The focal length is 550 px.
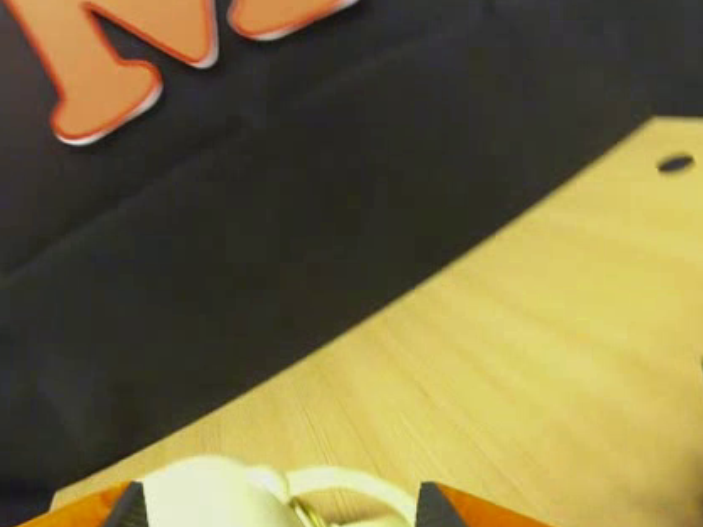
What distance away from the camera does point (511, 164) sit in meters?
0.666

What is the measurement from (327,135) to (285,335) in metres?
0.292

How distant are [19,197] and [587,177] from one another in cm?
73.3

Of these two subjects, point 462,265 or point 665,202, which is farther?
point 462,265

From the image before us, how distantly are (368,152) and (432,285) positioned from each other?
218mm

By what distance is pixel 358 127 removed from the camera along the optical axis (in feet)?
2.016

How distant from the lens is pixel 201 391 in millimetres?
677

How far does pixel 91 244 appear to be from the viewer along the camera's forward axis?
0.563 m

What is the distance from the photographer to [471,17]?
56.3 centimetres

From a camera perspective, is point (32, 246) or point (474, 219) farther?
point (474, 219)

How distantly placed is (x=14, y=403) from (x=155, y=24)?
1.832 ft

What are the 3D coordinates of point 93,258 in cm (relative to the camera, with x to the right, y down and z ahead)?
(-29.5, -0.6, 56.9)

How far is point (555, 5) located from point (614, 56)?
0.379ft

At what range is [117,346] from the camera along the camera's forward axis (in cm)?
61.6

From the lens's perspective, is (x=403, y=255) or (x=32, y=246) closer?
(x=32, y=246)

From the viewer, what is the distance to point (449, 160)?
0.654 meters

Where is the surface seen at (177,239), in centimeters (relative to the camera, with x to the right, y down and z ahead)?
(-19.9, -3.1, 59.7)

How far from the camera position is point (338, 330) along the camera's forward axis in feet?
2.309

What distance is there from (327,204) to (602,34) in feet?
1.463

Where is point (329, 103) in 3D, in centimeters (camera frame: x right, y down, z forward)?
(-2.2, -20.9, 59.5)

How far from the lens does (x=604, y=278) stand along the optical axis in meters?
0.522
